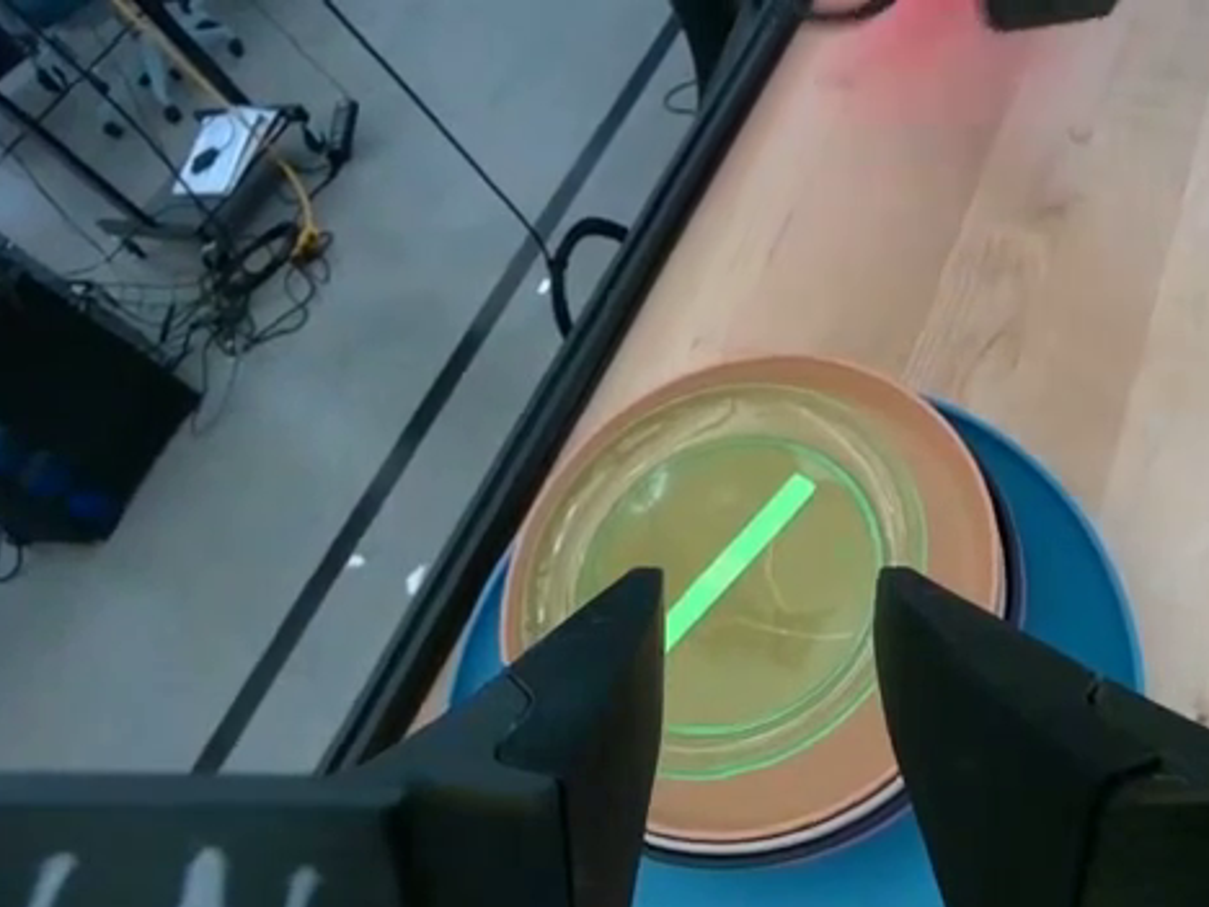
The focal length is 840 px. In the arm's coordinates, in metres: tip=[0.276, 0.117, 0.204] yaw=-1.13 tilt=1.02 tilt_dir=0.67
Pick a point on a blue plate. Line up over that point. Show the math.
Blue plate: at (864, 887)
Going straight down, the gripper lands at: (957, 891)
Error right in the picture ≈ -0.027 m
Error up in the picture ≈ 0.001 m
Picture right, in the arm's axes = (cos(yaw), sin(yaw)) = (cos(-1.13), sin(-1.13)) = (0.427, -0.904)
Picture up, in the arm's axes = (-sin(yaw), cos(yaw)) = (0.904, 0.427)
Move = error right × picture right + error up × picture up = -0.027 × (0.427, -0.904) + 0.001 × (0.904, 0.427) = (-0.011, 0.025) m
New position = tip + move = (0.276, 0.117) + (-0.011, 0.025) = (0.265, 0.142) m
Length of the move = √((-0.011)² + 0.025²) = 0.027 m
Lined up before moving (within 0.02 m)? 0.027 ≥ 0.02, so no
